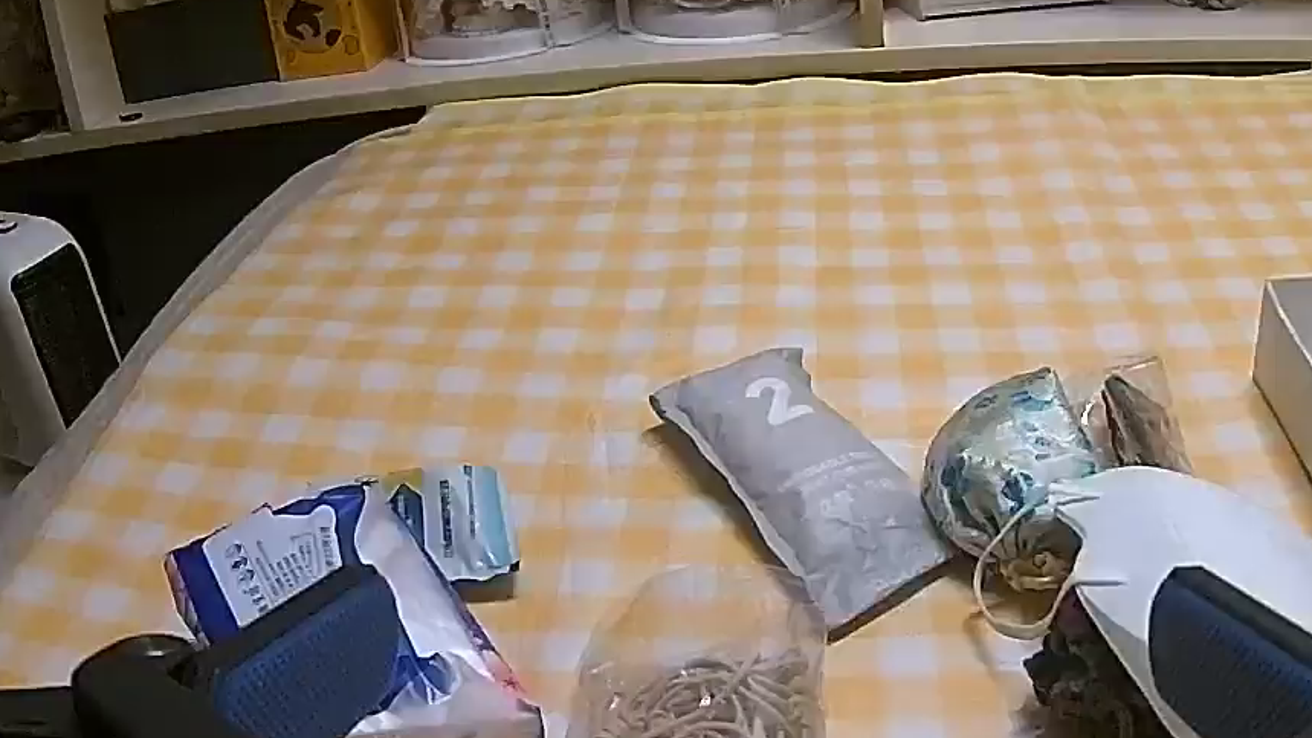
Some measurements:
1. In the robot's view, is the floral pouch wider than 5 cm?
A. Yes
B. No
A
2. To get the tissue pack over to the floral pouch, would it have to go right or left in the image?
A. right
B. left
A
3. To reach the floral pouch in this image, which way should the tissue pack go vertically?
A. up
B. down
A
